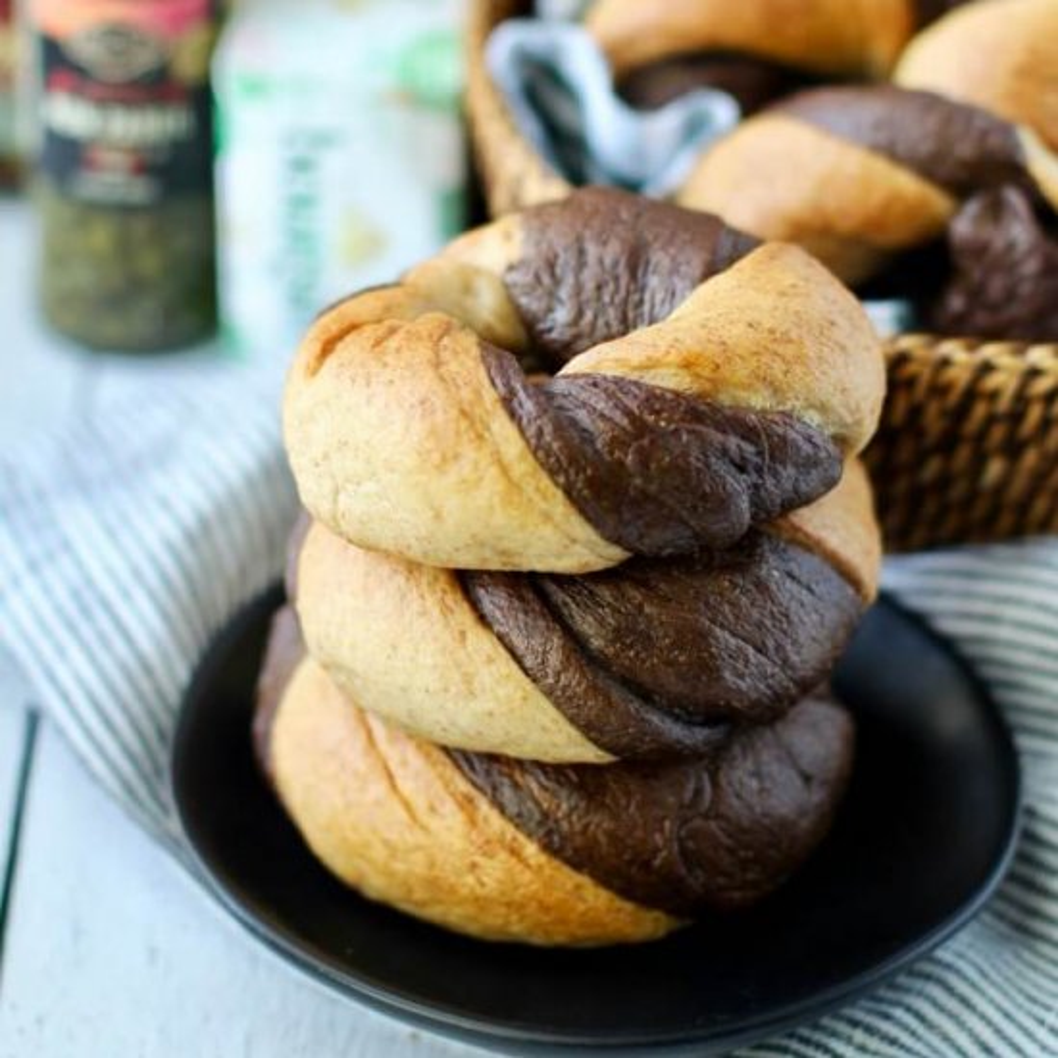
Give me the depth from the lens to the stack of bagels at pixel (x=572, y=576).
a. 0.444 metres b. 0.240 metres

a.

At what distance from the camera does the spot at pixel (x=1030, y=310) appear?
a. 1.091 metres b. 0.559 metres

b.

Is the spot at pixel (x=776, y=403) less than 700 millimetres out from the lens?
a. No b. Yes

b.

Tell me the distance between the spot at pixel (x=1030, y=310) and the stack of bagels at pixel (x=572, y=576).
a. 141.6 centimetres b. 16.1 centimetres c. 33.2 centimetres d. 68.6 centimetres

b.

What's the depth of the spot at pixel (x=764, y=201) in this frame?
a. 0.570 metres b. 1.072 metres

a.

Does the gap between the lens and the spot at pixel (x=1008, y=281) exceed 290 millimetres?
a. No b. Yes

b.

